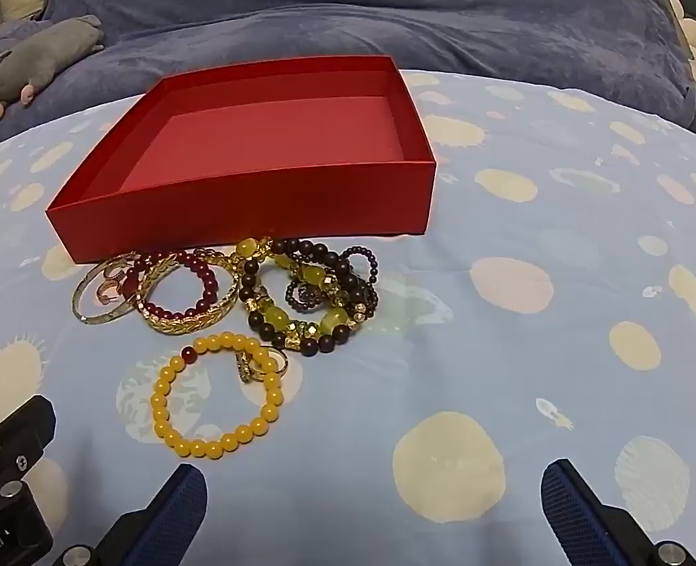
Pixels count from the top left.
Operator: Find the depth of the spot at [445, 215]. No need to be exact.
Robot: I'd say 27 cm.
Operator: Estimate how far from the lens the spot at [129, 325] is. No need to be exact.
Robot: Maybe 21 cm.
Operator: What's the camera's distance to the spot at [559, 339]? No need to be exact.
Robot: Close to 20 cm.
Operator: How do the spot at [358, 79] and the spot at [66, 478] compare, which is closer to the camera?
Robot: That would be the spot at [66, 478].
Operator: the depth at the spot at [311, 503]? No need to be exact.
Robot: Approximately 14 cm.
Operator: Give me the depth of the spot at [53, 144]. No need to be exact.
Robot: Its depth is about 43 cm.
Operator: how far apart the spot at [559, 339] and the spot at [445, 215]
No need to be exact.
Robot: Around 11 cm, point to point.
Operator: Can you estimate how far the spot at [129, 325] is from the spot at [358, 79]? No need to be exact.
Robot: I get 33 cm.
